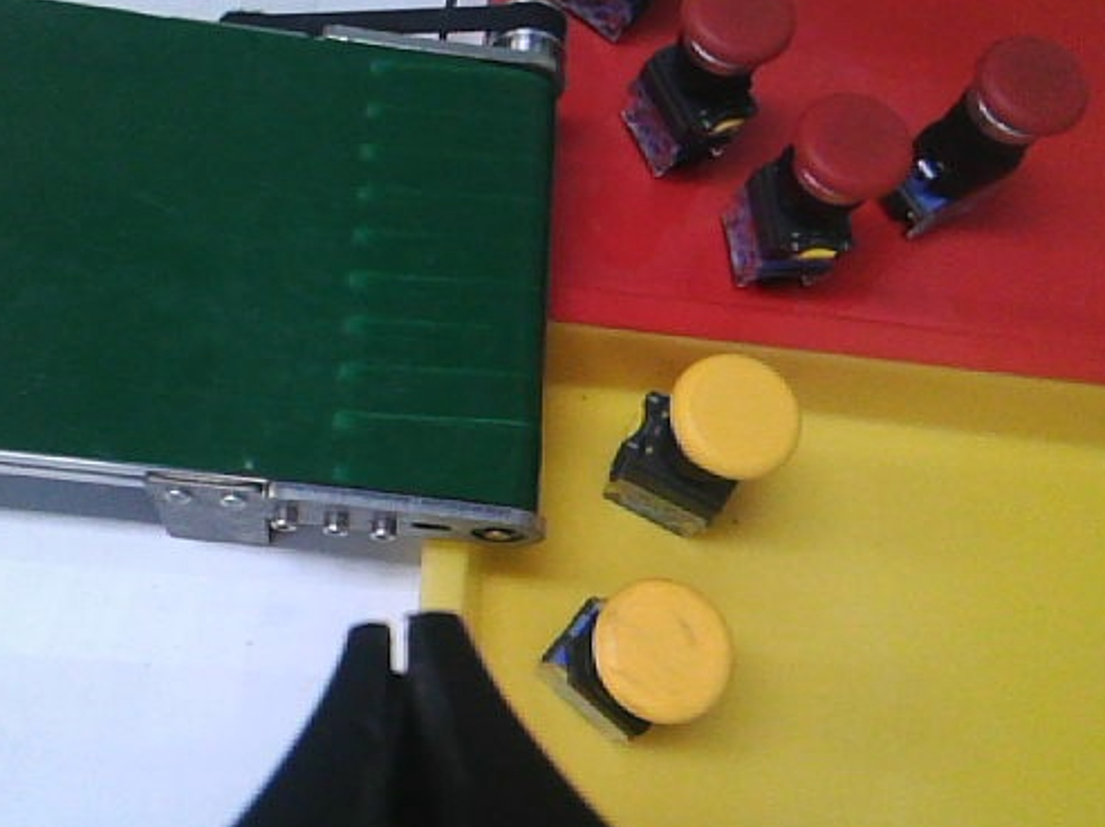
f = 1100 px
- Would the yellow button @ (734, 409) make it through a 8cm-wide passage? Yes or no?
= Yes.
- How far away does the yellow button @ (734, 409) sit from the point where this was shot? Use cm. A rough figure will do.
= 32
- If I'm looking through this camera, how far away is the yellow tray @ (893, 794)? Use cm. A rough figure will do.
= 36
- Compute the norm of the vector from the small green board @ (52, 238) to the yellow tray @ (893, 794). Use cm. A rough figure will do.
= 32
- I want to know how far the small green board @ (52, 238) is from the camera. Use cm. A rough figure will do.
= 32
